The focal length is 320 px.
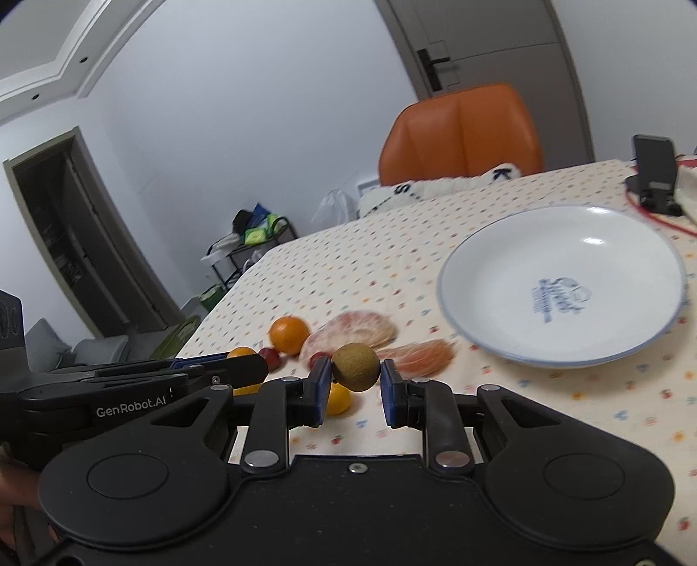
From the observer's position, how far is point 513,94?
594 mm

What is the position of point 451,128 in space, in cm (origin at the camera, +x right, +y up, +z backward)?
(24.6, 42.3, -76.8)

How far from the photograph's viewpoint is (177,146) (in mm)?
1866

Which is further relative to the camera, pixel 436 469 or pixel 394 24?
pixel 394 24

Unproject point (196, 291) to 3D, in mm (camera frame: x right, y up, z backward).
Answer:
(-1444, -41, -2644)

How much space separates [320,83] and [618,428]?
1848 millimetres

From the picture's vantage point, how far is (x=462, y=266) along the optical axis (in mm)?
280

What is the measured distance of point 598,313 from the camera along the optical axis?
7.76 inches

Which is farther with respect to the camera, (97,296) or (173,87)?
(97,296)

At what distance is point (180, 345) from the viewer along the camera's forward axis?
88.59 inches

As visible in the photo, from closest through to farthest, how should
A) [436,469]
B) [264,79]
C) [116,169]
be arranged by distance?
[436,469]
[264,79]
[116,169]

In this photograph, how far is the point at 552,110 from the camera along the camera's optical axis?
127.4 centimetres

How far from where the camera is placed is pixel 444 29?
1185 mm

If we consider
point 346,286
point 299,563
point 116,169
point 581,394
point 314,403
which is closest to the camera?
point 299,563

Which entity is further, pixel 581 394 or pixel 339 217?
pixel 339 217

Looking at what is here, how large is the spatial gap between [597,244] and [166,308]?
301.2 cm

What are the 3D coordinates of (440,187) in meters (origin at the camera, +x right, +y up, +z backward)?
(0.200, 0.243, -0.754)

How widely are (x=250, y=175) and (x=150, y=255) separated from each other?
51.02 inches

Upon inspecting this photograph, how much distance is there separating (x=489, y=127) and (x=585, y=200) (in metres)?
0.437

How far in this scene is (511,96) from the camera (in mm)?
597

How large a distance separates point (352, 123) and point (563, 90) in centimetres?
116.6

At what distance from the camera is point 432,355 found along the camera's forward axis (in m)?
0.228

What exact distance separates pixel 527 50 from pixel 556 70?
18.3cm
